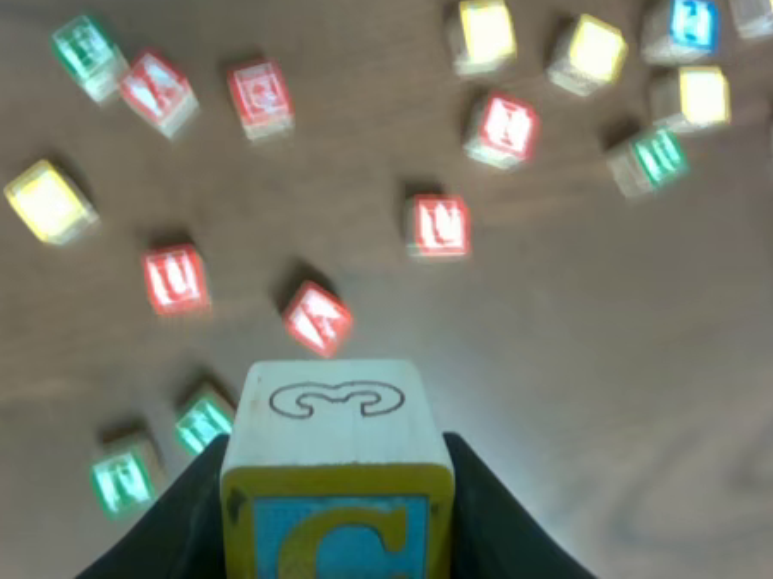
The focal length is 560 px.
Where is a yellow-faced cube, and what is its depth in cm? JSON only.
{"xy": [50, 203], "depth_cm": 31.2}
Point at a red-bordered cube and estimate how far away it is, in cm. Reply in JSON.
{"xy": [316, 315], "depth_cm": 32.6}
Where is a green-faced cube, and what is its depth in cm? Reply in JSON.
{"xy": [88, 54], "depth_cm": 31.8}
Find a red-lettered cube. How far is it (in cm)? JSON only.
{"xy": [260, 90], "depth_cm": 32.8}
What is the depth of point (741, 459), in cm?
38.5
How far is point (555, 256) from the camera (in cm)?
37.5
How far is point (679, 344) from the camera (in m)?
0.38
